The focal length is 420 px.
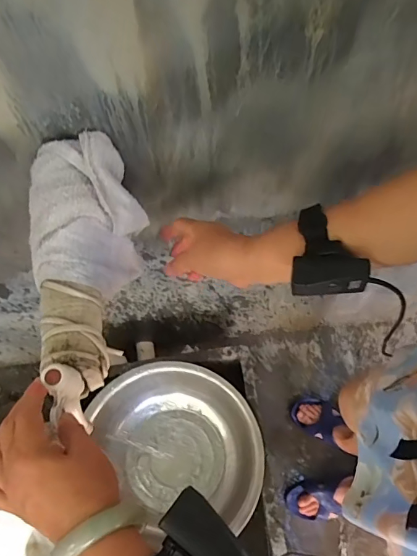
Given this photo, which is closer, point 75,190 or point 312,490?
point 75,190

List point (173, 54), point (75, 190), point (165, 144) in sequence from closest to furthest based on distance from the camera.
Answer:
point (173, 54)
point (75, 190)
point (165, 144)

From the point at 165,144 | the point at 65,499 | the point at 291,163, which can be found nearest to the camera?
the point at 65,499

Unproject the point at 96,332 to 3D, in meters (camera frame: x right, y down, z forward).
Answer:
(-0.116, 0.057, 0.441)

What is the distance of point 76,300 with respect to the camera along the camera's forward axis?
0.440 m

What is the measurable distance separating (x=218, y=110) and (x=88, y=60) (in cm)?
14.7

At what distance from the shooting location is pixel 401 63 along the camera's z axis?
473mm

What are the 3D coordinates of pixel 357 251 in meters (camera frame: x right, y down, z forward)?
(0.143, -0.025, 0.409)

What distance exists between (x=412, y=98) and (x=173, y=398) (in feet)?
2.625

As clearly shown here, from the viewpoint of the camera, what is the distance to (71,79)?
1.449ft

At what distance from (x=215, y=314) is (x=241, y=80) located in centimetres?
72.9

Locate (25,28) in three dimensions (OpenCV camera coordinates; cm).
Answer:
(-16.0, -21.7, 39.0)

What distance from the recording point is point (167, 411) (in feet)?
3.435

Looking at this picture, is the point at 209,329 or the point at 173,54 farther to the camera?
the point at 209,329

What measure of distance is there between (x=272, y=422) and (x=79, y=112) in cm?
105.4

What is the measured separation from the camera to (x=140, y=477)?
0.971m

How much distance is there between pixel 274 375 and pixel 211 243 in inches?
37.37

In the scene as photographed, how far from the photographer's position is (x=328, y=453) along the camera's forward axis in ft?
4.007

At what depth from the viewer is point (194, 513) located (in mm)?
292

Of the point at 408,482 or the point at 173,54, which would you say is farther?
the point at 408,482

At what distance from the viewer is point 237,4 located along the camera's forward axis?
15.45 inches

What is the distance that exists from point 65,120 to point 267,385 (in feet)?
3.397

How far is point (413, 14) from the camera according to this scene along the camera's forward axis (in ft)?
1.376
